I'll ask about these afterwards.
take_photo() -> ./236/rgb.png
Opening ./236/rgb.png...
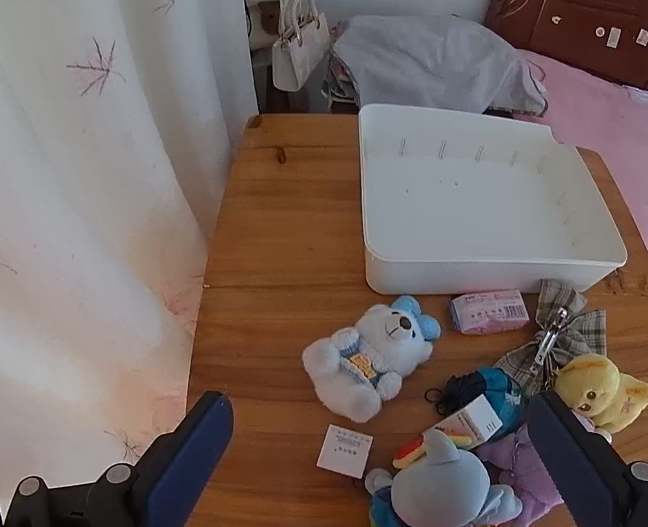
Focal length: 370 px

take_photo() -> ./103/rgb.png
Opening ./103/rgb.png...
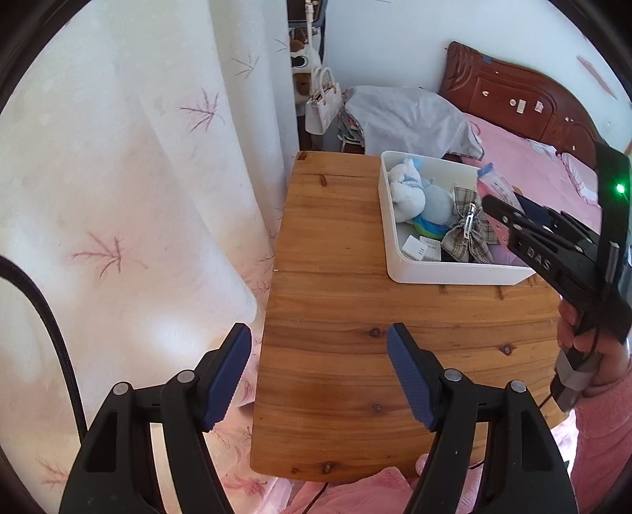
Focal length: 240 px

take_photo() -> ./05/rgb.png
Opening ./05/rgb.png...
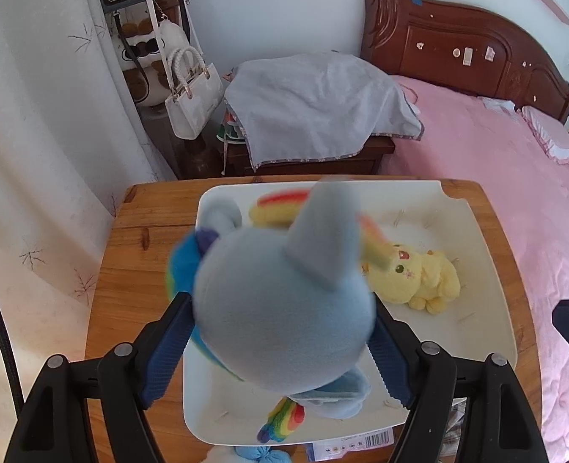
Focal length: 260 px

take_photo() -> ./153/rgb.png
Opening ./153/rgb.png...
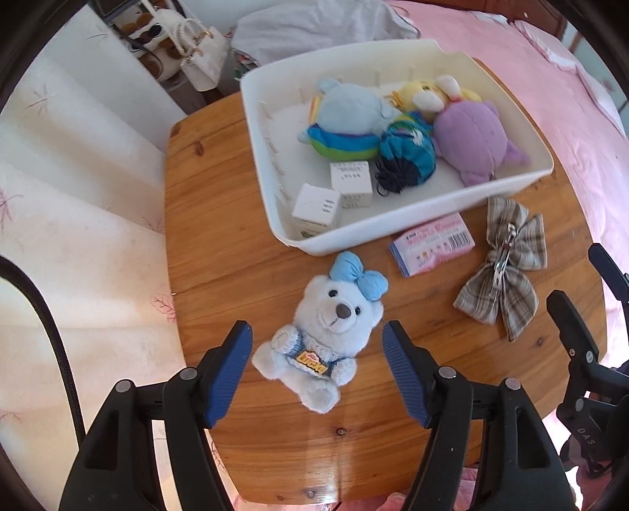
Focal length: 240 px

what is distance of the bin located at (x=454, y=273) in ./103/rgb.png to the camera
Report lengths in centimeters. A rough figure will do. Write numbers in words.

Thirty-three centimetres.

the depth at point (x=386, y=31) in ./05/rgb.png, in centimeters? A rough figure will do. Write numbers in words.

Sixty-seven centimetres.

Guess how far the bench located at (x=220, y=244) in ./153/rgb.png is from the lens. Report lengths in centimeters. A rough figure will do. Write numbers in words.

Twenty-eight centimetres.

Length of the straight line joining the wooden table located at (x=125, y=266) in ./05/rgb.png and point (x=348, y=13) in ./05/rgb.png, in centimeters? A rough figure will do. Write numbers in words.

One hundred seven centimetres.

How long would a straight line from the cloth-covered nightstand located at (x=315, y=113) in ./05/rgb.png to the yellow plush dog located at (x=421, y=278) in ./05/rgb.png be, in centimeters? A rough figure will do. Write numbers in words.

Fifty-five centimetres.

